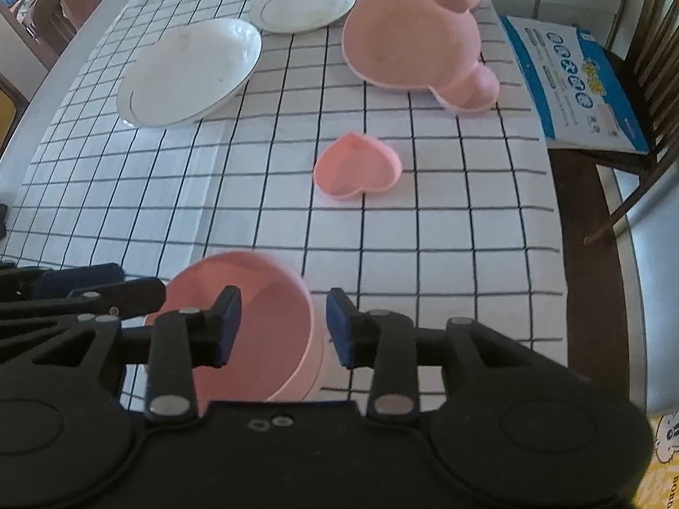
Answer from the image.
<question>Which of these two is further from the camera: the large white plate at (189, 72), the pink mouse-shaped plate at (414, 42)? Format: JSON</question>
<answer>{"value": "large white plate"}</answer>
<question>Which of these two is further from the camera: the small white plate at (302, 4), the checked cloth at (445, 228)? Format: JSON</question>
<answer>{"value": "small white plate"}</answer>
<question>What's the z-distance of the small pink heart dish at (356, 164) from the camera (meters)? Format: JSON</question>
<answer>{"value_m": 0.346}</answer>
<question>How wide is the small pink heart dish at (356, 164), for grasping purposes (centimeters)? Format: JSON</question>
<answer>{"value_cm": 7.8}</answer>
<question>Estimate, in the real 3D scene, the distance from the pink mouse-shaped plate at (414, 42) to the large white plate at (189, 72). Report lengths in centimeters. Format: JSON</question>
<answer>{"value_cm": 29.7}</answer>
